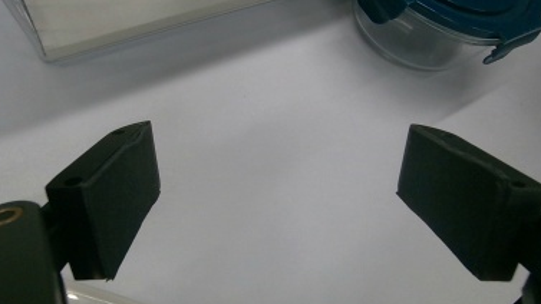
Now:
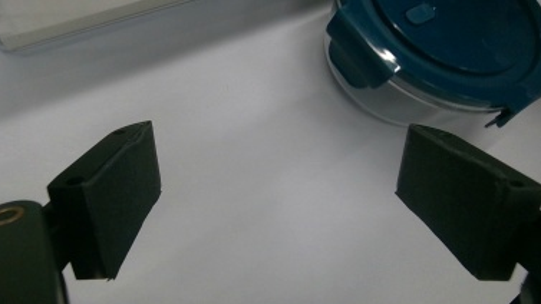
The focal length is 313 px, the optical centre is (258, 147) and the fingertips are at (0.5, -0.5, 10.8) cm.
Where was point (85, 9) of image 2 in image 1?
[120, 24]
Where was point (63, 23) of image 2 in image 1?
[100, 37]
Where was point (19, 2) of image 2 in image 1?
[61, 18]
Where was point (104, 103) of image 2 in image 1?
[133, 108]
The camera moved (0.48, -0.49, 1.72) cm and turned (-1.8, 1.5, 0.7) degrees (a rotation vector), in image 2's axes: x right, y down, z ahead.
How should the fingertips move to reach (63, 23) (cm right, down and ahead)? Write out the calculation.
Same point in image 1: (100, 37)
Lens distortion: small
With the camera's turn undone = (100, 37) rotated by (1.8, -1.5, -0.7) degrees = (86, 26)
Shift in x = 86 - 63 = 23 px
Pixels from centre = 86 - 258 = -172 px
Depth = (focal length × move right - pixels from centre × move ahead) / shift = (313 × 0.48 - (-172) × 1.72) / 23 = (150.24 - (-295.84)) / 23 = 446.08 / 23 = 19.4 cm
Right of the camera ≈ -12.2 cm
Down from the camera ≈ -7.8 cm
Offset = (right, down, depth) - fingertips = (-12.2, -7.8, 19.4) - (0.5, -0.5, 10.8) = (-12.7, -7.3, 8.6) cm
Between the fingers? no
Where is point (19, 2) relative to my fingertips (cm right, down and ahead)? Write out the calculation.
Same point in image 1: (61, 18)
Lens distortion: small
With the camera's turn undone = (61, 18) rotated by (1.8, -1.5, -0.7) degrees = (45, 7)
Shift in x = 45 - 19 = 26 px
Pixels from centre = 45 - 258 = -213 px
Depth = (focal length × move right - pixels from centre × move ahead) / shift = (313 × 0.48 - (-213) × 1.72) / 26 = (150.24 - (-366.36)) / 26 = 516.6 / 26 = 19.9 cm
Right of the camera ≈ -15.4 cm
Down from the camera ≈ -9.4 cm
Offset = (right, down, depth) - fingertips = (-15.4, -9.4, 19.9) - (0.5, -0.5, 10.8) = (-15.9, -8.9, 9.1) cm
Between the fingers? no
